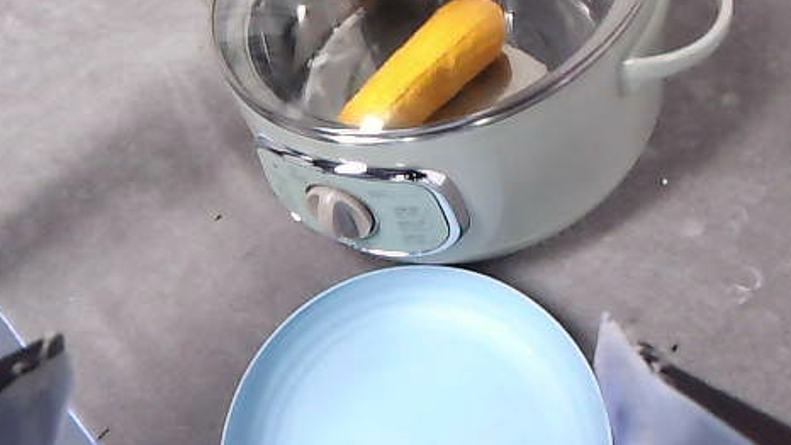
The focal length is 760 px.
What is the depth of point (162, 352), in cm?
48.5
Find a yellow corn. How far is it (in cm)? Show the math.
Position in the image: (425, 60)
Edges: (403, 44), (451, 99)
Span in pixels = √((451 - 403)² + (99 - 44)²) = 73 px
Actual span ≈ 4.3 cm
Depth = focal length · actual span / span in pixels = 760 · 4.3 / 73 = 44.8 cm
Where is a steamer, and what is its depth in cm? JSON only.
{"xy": [532, 191], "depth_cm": 38.7}
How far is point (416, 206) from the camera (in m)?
0.378
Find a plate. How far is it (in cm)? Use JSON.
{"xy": [415, 439], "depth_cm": 40.4}
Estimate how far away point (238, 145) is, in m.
0.569
